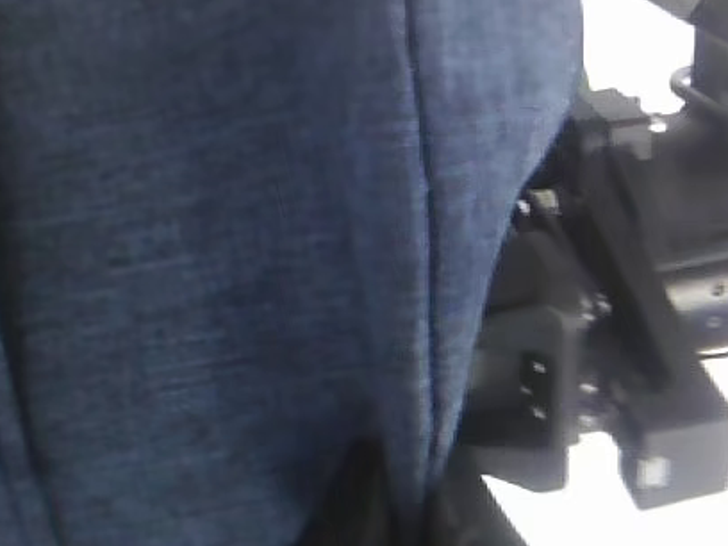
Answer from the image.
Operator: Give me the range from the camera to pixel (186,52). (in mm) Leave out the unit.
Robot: 97
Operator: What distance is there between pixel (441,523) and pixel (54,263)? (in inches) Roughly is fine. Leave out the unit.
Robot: 2
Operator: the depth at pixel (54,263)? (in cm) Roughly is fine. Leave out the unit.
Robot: 10
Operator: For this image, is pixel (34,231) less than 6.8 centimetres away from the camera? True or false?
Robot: False
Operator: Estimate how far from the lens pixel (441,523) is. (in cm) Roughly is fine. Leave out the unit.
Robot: 9
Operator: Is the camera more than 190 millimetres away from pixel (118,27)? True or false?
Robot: False
